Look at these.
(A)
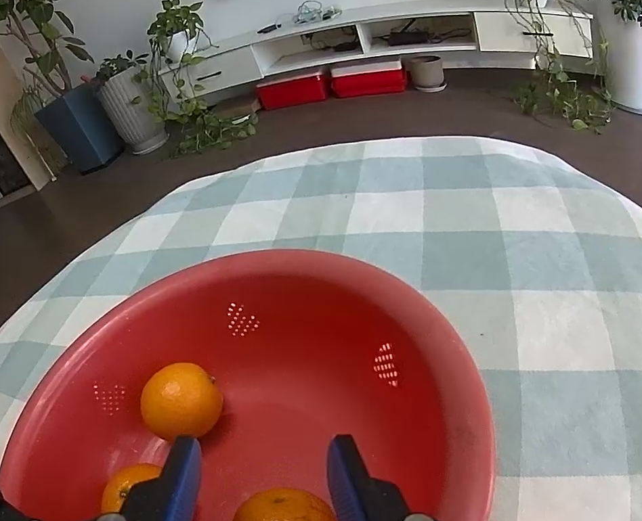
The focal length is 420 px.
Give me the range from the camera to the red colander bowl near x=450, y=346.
The red colander bowl near x=450, y=346 lies at roughly 128 millimeters from the camera.
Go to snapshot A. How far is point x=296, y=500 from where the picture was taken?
The camera is separated from point x=296, y=500 by 124 millimeters.
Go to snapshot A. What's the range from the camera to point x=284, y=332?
Relative to the camera, point x=284, y=332 sits at a depth of 192 millimeters.
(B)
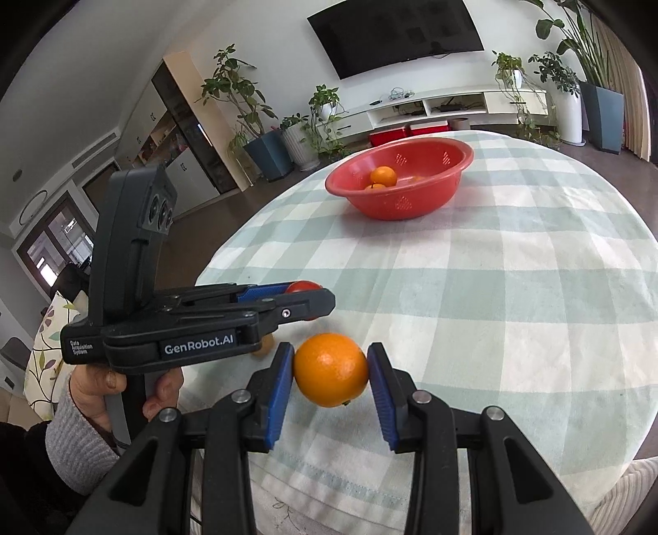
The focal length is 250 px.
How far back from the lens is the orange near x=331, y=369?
Relative to the camera, the orange near x=331, y=369 sits at a depth of 106 millimeters.
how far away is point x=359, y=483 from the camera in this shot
The distance between the lens and point x=359, y=483 is 110 millimeters.
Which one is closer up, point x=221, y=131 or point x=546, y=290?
Of point x=221, y=131 and point x=546, y=290, nearest the camera position is point x=546, y=290.
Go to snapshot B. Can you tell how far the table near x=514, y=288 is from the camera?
The table near x=514, y=288 is at a depth of 156 millimeters.
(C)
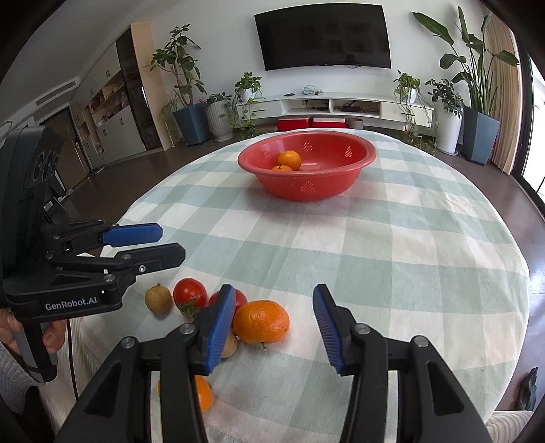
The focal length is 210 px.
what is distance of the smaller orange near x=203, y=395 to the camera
The range from the camera to the smaller orange near x=203, y=395 is 97 millimeters.
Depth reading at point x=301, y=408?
In this image, the depth of point x=301, y=408 is roughly 101 millimeters.
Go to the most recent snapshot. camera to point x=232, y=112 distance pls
The camera sees point x=232, y=112 at a depth of 1978 millimeters.
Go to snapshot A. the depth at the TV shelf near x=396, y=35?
The estimated depth of the TV shelf near x=396, y=35 from the camera is 1706 millimeters.
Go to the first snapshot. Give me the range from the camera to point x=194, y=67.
The camera is separated from point x=194, y=67 by 1805 millimeters.
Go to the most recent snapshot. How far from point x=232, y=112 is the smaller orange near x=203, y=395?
distance from the smaller orange near x=203, y=395 to point x=232, y=112 is roughly 2417 millimeters
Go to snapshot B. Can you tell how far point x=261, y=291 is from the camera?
Along the camera's viewing axis, point x=261, y=291 is 180 millimeters out.
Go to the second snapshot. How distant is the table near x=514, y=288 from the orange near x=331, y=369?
Measured in 3D, the distance from the orange near x=331, y=369 to the table near x=514, y=288 is 153 millimeters.
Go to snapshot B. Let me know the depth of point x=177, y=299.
Point x=177, y=299 lies at roughly 142 millimeters from the camera.
